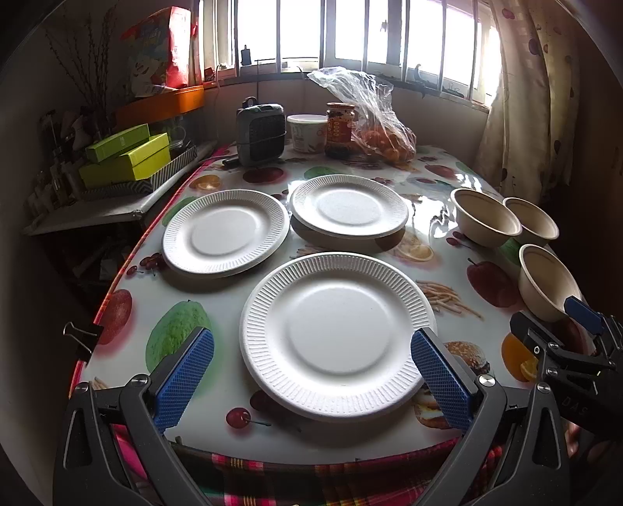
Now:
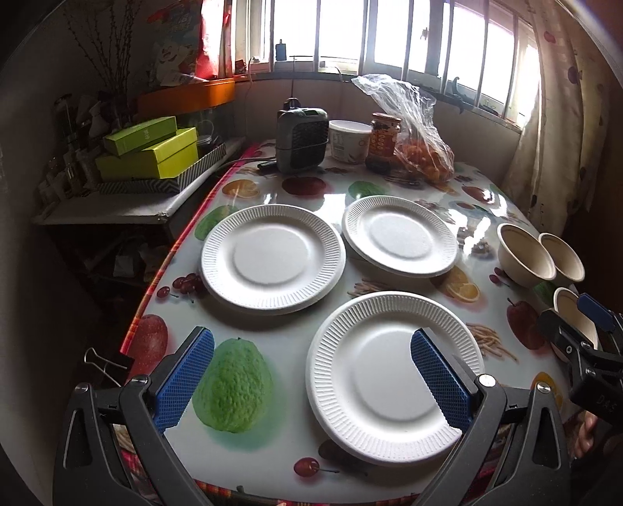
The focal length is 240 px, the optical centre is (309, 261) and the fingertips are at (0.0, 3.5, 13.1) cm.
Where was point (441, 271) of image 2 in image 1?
[386, 233]
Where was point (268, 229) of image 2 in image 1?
[223, 211]
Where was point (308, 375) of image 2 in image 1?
[241, 326]
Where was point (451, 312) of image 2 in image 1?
[395, 268]
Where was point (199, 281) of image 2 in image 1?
[161, 258]
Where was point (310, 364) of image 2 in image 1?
[244, 316]
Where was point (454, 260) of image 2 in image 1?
[403, 224]
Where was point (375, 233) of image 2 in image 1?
[323, 207]
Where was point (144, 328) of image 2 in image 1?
[114, 301]
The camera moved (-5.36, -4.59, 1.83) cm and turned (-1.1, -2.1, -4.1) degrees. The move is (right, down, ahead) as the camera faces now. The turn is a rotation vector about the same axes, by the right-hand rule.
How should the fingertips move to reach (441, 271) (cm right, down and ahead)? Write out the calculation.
Same point in image 1: (386, 233)
Lens distortion: too large to triangulate
Estimated depth ≈ 26.3 cm
Right of the camera ≈ 16.2 cm
Down from the camera ≈ 1.3 cm
Offset = (right, down, depth) - fingertips = (16.2, 1.3, 26.3) - (0.0, 3.5, 13.1) = (16.2, -2.2, 13.2) cm
Between the fingers? no
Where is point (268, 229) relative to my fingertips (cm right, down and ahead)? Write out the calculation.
Same point in image 1: (223, 211)
Lens distortion: too large to triangulate
Estimated depth ≈ 31.8 cm
Right of the camera ≈ -5.6 cm
Down from the camera ≈ -4.3 cm
Offset = (right, down, depth) - fingertips = (-5.6, -4.3, 31.8) - (0.0, 3.5, 13.1) = (-5.6, -7.8, 18.7) cm
Between the fingers? no
